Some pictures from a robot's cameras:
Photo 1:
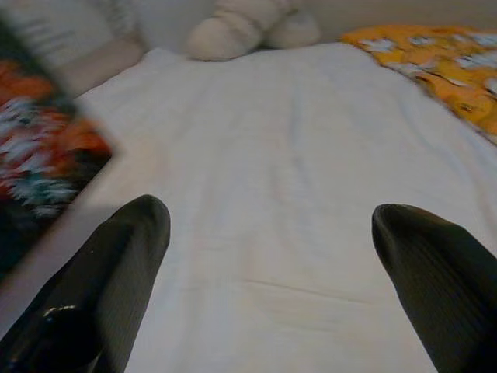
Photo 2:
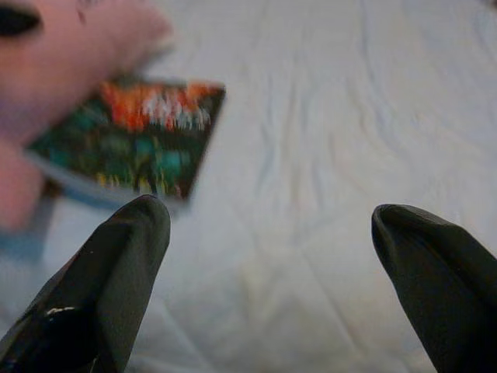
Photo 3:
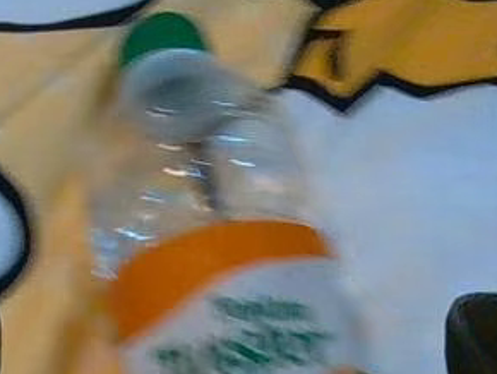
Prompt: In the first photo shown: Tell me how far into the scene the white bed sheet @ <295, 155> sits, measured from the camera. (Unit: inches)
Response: 15.6 inches.

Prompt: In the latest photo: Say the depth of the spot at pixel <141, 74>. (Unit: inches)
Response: 7.3 inches.

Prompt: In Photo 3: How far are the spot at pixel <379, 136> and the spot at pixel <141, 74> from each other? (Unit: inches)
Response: 2.5 inches.

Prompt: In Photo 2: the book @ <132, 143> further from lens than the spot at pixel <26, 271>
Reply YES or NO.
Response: YES.

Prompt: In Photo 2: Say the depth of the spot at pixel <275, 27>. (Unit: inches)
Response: 21.5 inches.

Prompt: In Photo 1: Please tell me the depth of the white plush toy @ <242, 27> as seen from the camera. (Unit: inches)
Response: 33.5 inches.

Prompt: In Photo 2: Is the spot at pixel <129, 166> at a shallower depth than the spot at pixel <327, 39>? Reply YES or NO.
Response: YES.

